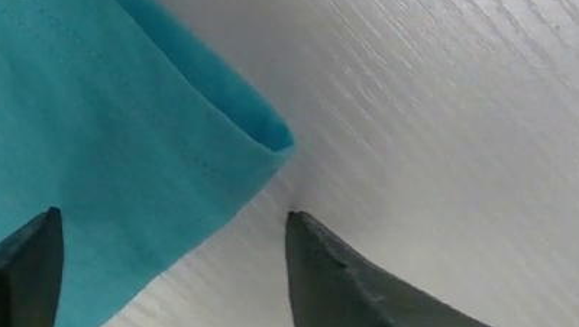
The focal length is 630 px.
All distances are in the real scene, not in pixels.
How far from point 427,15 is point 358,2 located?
14 millimetres

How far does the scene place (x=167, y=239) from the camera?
0.500 ft

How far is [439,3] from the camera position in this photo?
0.432ft

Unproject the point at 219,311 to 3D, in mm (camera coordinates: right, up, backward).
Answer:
(-19, -39, -164)

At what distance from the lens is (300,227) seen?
0.433ft

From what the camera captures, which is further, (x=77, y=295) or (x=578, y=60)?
(x=77, y=295)

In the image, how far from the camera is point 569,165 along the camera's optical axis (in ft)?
0.485

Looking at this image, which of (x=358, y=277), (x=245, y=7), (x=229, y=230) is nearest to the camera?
(x=358, y=277)

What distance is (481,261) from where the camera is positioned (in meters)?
0.158

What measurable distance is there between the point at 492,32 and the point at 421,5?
0.62 inches

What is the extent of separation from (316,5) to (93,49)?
0.049 metres

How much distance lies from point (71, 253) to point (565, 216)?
118mm

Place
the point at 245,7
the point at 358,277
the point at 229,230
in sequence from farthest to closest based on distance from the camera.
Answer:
the point at 229,230 > the point at 245,7 > the point at 358,277

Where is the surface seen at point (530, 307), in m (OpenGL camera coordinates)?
(0.058, -0.035, -0.165)

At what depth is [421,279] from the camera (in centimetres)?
16.1

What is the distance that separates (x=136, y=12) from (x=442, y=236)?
0.088 m

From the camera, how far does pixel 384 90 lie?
13.9 centimetres

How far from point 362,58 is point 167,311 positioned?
0.271ft

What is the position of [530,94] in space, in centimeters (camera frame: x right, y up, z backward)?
(5.0, 1.5, -14.1)

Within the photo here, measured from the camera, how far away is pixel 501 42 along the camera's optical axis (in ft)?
0.444

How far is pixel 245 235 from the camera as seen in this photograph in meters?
0.154

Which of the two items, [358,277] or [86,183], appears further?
[86,183]
